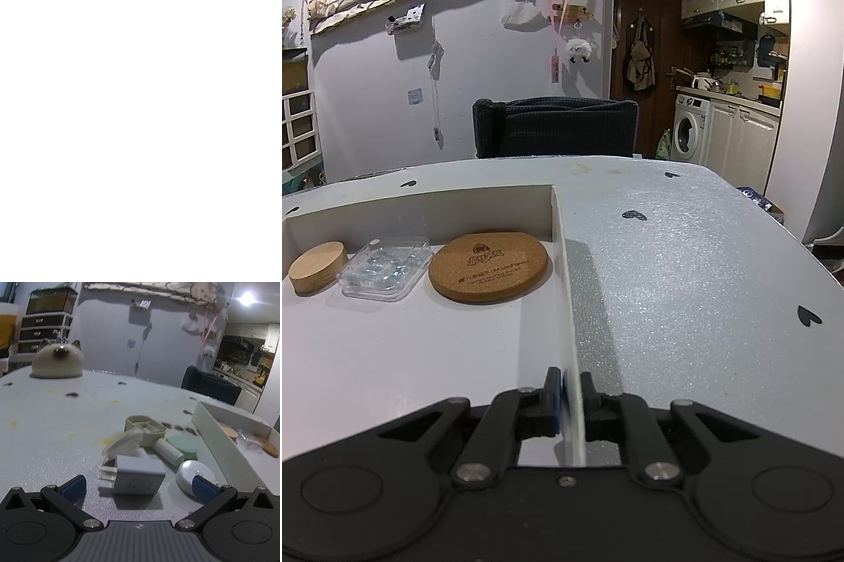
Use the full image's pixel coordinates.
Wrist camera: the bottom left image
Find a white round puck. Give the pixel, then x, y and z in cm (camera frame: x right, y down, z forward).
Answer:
[191, 471], at (6.3, 5.9, 18.2)

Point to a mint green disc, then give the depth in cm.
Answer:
(184,444), 23.6 cm

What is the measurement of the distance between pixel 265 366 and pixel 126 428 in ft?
7.91

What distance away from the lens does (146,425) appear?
0.844 feet

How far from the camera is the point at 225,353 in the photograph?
118.28 inches

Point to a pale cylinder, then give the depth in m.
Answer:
(168,452), 0.206 m

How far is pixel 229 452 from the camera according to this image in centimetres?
20.6

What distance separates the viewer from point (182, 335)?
1050 mm

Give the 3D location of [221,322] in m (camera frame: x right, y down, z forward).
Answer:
(0.634, -0.813, 0.981)

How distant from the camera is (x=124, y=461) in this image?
0.14 metres

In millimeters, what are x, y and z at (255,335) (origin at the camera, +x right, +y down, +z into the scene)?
(1838, -1473, 1808)

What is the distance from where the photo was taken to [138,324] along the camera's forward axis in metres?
1.01

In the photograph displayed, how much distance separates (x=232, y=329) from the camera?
7.934 feet

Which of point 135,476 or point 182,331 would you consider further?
point 182,331

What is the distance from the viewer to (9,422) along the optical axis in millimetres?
199

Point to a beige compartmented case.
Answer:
(147, 431)

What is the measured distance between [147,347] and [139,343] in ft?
0.23

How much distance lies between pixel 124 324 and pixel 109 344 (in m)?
0.19

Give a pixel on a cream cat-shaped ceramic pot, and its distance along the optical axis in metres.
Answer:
(57, 362), 0.401 metres

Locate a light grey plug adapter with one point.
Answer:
(138, 477)

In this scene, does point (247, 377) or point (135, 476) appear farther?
point (247, 377)

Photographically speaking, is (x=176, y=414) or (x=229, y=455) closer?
(x=229, y=455)

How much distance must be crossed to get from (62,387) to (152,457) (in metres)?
0.30
